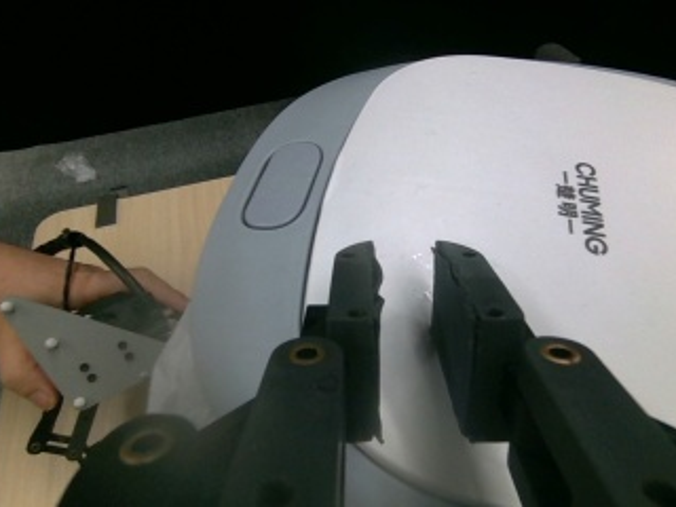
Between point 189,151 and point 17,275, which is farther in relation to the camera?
point 189,151

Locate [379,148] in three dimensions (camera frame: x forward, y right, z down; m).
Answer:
(0.155, 0.014, -0.035)

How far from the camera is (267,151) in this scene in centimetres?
16.7

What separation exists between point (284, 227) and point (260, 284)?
2.1cm

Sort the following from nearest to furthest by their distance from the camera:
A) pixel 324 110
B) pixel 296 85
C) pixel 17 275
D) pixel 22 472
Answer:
pixel 324 110, pixel 17 275, pixel 22 472, pixel 296 85

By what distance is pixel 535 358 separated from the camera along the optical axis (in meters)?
0.066

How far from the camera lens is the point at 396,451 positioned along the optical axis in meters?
0.083

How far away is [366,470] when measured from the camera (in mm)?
83

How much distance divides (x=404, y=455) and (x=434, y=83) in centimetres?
14.2

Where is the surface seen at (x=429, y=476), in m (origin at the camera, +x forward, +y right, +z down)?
(0.081, 0.016, 0.040)

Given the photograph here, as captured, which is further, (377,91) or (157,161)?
(157,161)

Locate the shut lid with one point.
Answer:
(573, 159)

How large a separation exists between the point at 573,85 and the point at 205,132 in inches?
59.47

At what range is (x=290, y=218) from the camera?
0.143 metres

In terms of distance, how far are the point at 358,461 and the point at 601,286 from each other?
67mm

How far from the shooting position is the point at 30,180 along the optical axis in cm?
155.7

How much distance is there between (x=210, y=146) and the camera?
1.503 m

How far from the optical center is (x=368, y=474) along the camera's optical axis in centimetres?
8.4
